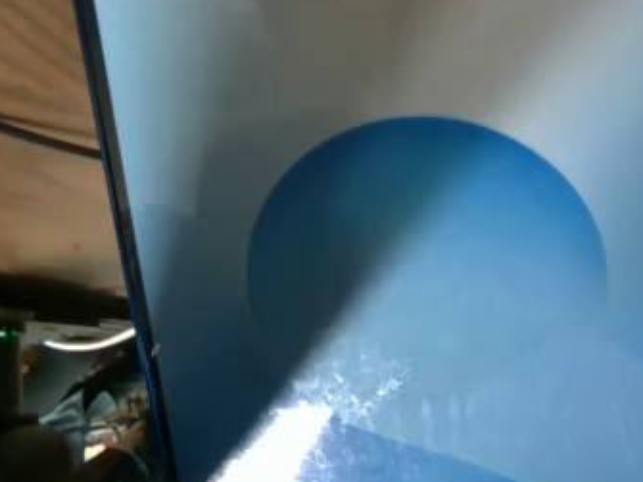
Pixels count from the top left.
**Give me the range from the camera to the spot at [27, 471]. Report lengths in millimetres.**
The depth is 450 millimetres.

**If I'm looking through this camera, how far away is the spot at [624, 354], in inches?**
It's 3.0 inches away.

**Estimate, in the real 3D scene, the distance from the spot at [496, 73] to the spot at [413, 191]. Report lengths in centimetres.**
I get 1.7 centimetres.

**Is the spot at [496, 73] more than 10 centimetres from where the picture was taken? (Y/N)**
N

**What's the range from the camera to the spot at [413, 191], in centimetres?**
Estimated at 7.4 centimetres.

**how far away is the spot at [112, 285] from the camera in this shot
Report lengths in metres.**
Roughly 0.570 metres.

